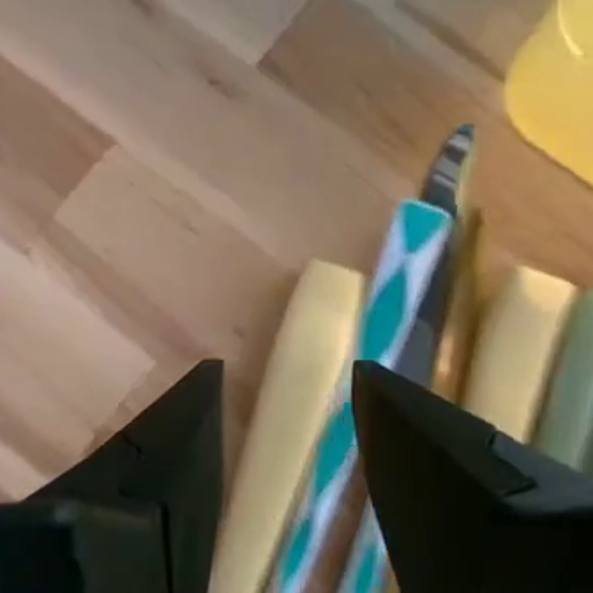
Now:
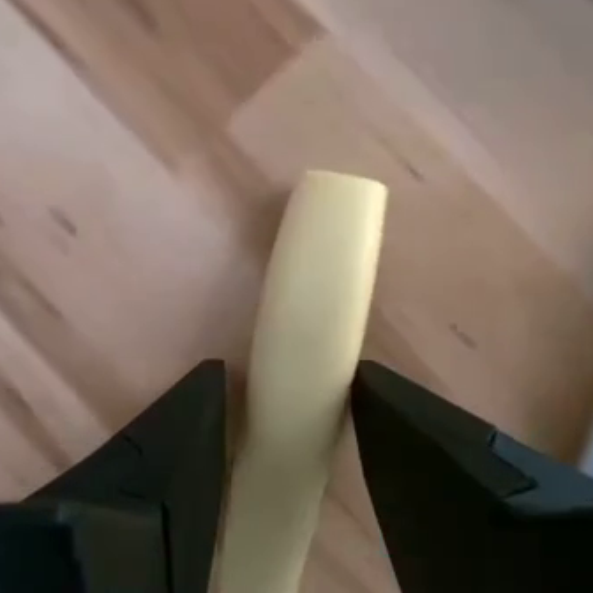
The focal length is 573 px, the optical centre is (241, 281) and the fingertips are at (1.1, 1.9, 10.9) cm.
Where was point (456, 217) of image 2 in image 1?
[226, 255]
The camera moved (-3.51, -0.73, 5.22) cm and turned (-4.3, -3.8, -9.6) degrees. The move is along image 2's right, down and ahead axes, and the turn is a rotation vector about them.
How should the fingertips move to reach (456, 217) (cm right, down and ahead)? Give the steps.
In image 1: (226, 255)
Lens distortion: small
Corrected for the turn = (226, 255) rotated by (4.3, 3.8, 9.6) degrees = (272, 213)
Shift in x = 272 − 456 = -184 px
Pixels from centre = 272 − 241 = 31 px
Depth = (focal length × move right − pixels from centre × move ahead) / shift = (573 × (-3.51) − 31 × 5.22) / (-184) = (-2011.23 − 161.82) / (-184) = -2173.05 / (-184) = 11.8 cm
Right of the camera = (x − centre x) × depth / focal length = (456 − 241) × 11.8 / 573 = 4.4 cm
Down from the camera = (y − centre y) × depth / focal length = (217 − 281) × 11.8 / 573 = -1.3 cm
Offset = (right, down, depth) − fingertips = (4.4, -1.3, 11.8) − (1.1, 1.9, 10.9) = (3.3, -3.2, 0.9) cm
Would closing now pinch that exact spot? no
